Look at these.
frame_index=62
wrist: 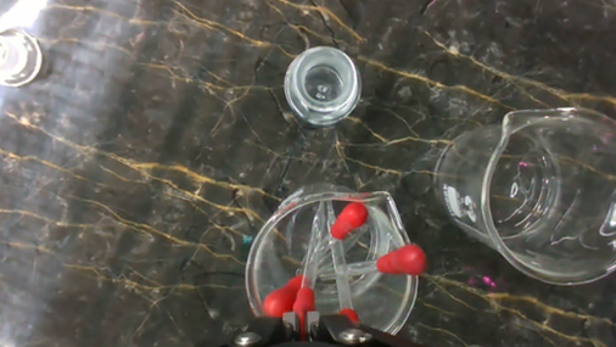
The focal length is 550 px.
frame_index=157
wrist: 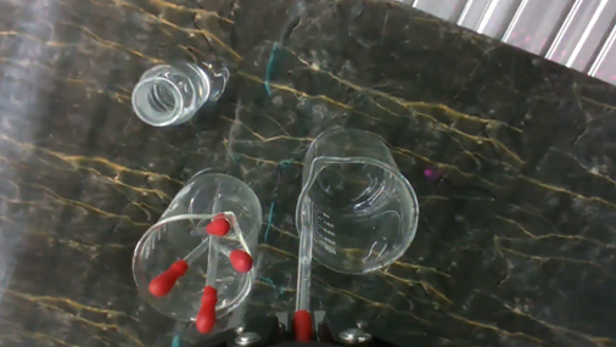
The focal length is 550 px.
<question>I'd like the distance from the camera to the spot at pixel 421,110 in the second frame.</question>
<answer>Roughly 45.6 centimetres.</answer>
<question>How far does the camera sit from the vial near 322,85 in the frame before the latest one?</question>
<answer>30.3 centimetres, roughly.</answer>
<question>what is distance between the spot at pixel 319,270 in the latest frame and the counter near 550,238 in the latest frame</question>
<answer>Best guess: 20.8 centimetres.</answer>
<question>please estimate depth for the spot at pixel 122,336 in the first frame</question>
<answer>Somewhere near 37.8 centimetres.</answer>
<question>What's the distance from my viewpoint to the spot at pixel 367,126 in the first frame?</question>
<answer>Estimated at 37.1 centimetres.</answer>
